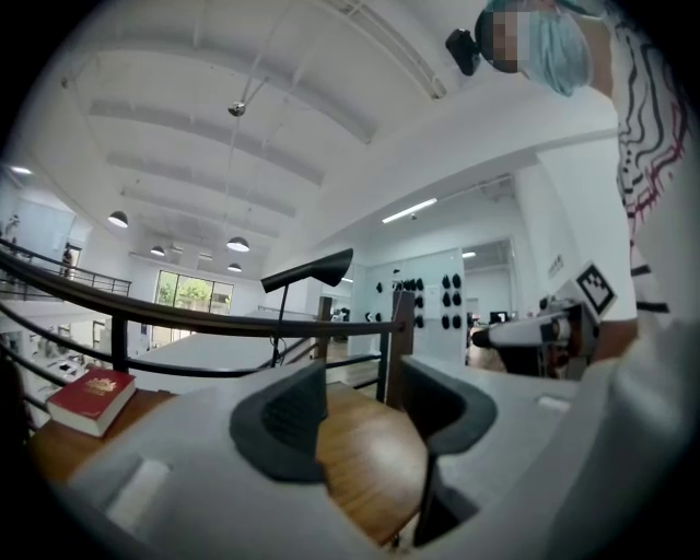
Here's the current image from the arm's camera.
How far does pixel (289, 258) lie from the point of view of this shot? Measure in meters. 3.893
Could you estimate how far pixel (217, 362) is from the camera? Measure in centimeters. 138.6
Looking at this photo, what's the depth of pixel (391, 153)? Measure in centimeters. 170.2
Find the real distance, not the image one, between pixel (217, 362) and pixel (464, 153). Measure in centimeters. 314.6
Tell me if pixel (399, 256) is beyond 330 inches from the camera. No.
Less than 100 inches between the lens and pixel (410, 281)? No.
